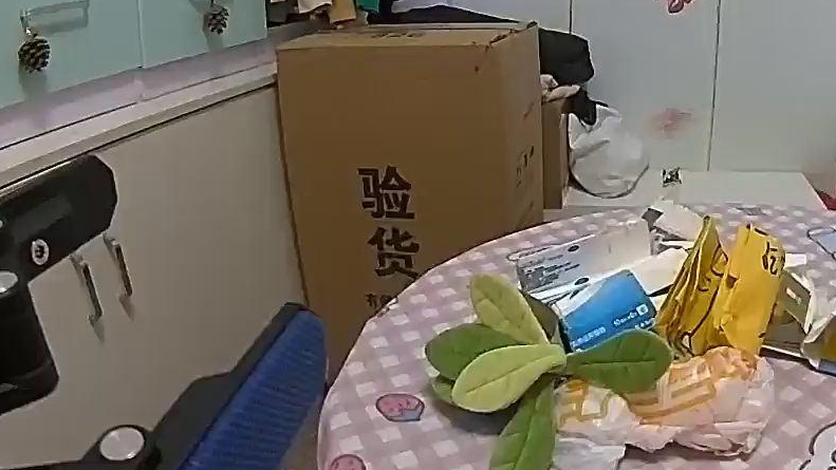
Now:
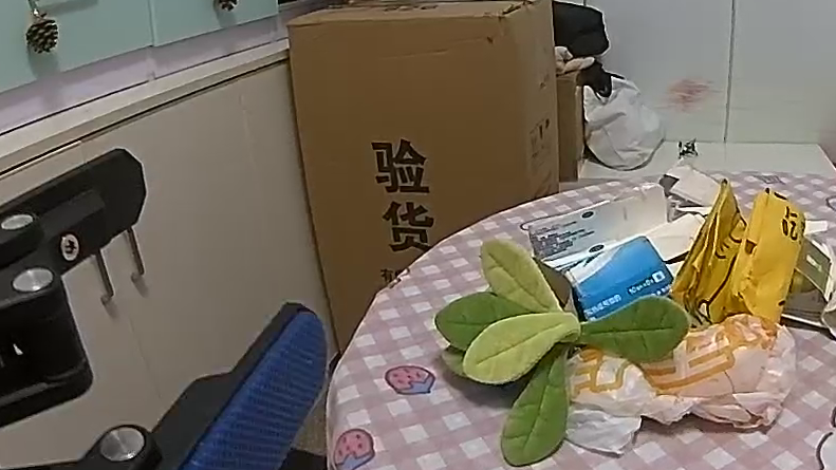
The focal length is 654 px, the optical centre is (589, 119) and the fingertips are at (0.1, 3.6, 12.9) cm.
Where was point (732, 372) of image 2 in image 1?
[713, 402]
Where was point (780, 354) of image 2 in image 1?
[759, 385]
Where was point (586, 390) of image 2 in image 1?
[571, 419]
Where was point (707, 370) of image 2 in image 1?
[689, 400]
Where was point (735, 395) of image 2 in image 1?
[715, 424]
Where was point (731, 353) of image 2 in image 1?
[712, 384]
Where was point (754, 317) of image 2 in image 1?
[734, 349]
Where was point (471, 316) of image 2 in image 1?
[460, 346]
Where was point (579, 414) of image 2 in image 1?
[565, 442]
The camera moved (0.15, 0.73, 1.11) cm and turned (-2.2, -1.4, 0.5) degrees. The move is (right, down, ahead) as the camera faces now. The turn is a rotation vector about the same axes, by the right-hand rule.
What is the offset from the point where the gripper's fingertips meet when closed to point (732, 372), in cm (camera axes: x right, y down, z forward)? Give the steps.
Same point in image 1: (713, 402)
Lens distortion: too large to triangulate
Estimated depth ≈ 29.1 cm
Right of the camera ≈ 6.9 cm
Down from the camera ≈ 12.1 cm
From the fingertips = (right, down, depth) - fingertips = (6.9, 12.1, 29.1) - (0.1, 3.6, 12.9) = (6.8, 8.5, 16.2) cm
Is that point where the fingertips would close? no
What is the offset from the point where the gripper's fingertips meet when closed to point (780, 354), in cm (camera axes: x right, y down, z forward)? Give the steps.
Same point in image 1: (759, 385)
Lens distortion: too large to triangulate
Estimated depth ≈ 30.0 cm
Right of the camera ≈ 9.5 cm
Down from the camera ≈ 11.7 cm
From the fingertips = (right, down, depth) - fingertips = (9.5, 11.7, 30.0) - (0.1, 3.6, 12.9) = (9.4, 8.1, 17.1) cm
Is that point where the fingertips would close? no
